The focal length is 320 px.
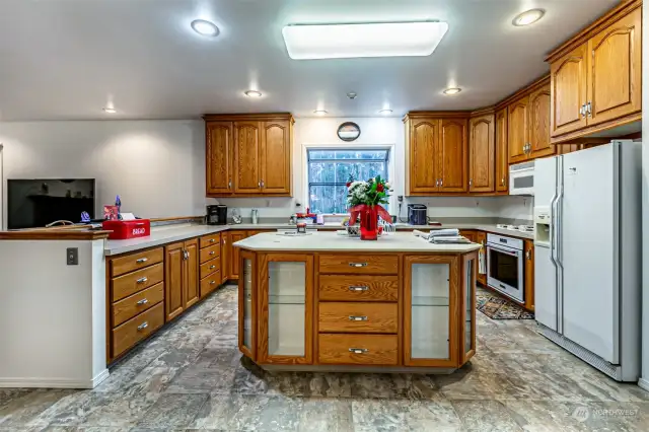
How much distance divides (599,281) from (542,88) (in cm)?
225

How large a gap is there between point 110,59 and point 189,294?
2380mm

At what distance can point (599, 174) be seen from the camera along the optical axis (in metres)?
2.14

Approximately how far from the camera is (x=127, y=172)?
512 cm

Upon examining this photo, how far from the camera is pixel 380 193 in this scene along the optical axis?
2416 mm

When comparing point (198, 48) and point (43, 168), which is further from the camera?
point (43, 168)

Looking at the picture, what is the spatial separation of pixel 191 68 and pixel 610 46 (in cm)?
345

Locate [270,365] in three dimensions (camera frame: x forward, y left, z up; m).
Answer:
(2.17, 0.37, -1.02)

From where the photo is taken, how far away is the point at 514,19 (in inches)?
90.7

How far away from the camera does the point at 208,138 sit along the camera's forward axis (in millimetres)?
4707

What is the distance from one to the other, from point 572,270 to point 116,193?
5.99 m

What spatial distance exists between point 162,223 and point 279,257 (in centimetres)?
272

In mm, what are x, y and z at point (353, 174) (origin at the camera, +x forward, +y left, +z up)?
(5227, -477, 677)

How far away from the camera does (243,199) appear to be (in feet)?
16.7

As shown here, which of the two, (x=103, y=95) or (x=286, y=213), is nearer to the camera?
(x=103, y=95)

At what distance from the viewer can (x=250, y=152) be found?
468 centimetres

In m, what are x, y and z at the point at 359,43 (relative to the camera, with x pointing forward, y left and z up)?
(2.67, -0.29, 1.45)

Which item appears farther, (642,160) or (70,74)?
(70,74)

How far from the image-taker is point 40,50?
273 centimetres

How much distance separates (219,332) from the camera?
294 cm

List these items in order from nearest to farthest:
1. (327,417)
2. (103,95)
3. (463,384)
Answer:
(327,417) → (463,384) → (103,95)

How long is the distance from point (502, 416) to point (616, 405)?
0.70m

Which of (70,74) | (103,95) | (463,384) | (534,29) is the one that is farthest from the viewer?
(103,95)
